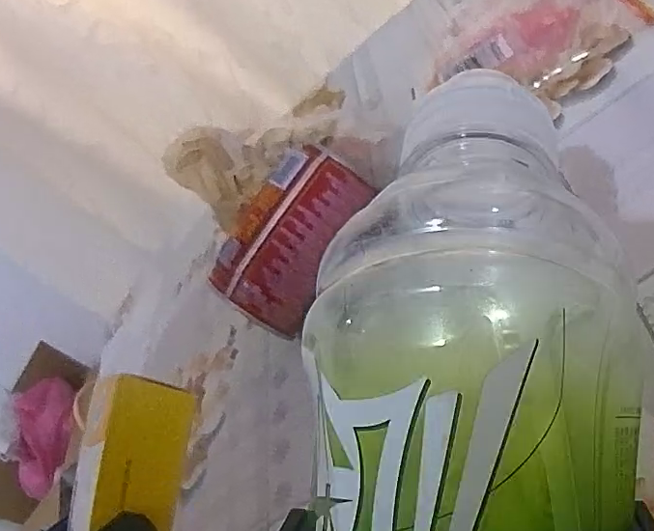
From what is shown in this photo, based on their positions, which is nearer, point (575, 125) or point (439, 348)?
point (439, 348)

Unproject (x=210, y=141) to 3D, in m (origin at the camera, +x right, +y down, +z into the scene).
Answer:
(-0.071, -0.074, 0.341)

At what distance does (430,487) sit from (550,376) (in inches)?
0.99

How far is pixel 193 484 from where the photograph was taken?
337 mm

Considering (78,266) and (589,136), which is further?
(78,266)

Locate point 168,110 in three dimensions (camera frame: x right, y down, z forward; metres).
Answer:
(-0.325, -0.312, 1.134)

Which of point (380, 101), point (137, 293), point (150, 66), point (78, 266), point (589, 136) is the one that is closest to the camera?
point (589, 136)

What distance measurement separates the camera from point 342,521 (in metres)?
0.087

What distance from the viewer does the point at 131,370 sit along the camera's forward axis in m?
0.544

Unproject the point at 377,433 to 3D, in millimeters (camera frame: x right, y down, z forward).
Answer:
(7, 26, 88)

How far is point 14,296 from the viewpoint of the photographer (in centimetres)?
129.1

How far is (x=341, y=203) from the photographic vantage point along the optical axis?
265 millimetres

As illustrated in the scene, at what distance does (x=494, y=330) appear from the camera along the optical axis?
0.281 ft

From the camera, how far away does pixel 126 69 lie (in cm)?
107.8

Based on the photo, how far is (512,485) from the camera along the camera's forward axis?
0.078 m

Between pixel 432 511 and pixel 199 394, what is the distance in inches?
13.10

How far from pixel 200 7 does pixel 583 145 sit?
93.4cm

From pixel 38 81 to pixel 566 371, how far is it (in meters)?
1.254

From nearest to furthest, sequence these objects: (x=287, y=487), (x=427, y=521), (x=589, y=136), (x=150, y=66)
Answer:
(x=427, y=521) → (x=589, y=136) → (x=287, y=487) → (x=150, y=66)

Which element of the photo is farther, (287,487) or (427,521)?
(287,487)

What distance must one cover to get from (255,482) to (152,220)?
1.109m

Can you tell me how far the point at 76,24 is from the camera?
1011 millimetres

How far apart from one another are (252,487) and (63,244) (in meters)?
1.207
